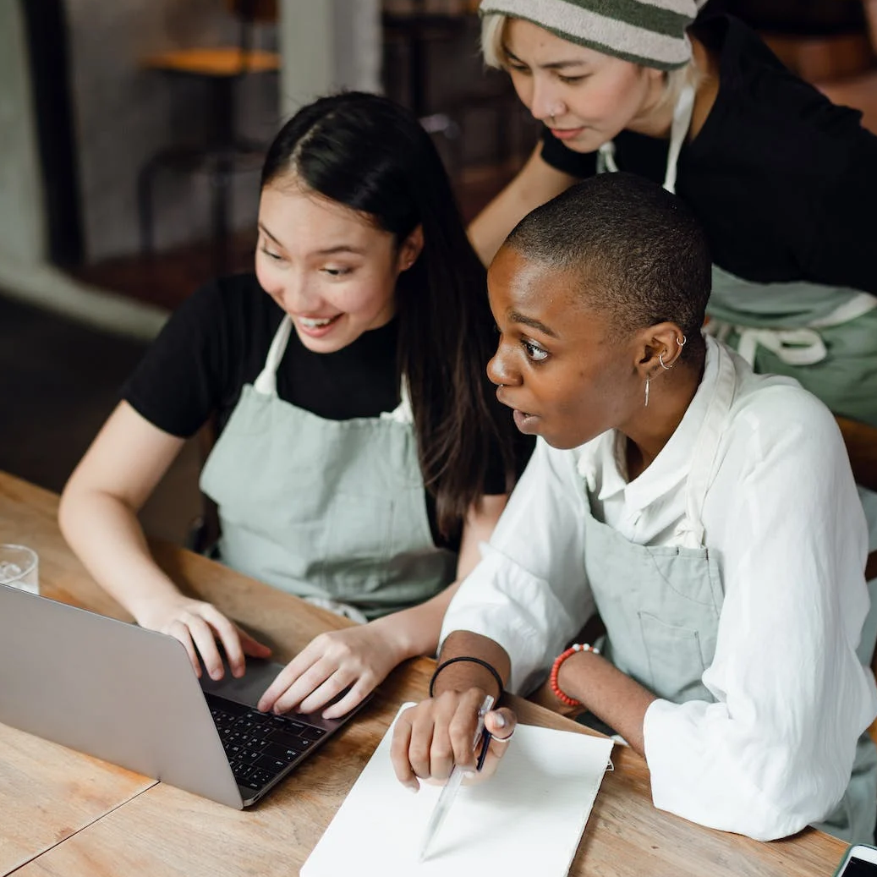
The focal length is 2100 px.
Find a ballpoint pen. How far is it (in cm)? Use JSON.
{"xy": [457, 781], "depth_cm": 140.5}
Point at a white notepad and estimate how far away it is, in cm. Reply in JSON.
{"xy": [471, 841], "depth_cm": 138.1}
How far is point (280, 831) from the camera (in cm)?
139.8
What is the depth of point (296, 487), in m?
1.801
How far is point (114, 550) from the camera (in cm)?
173.8
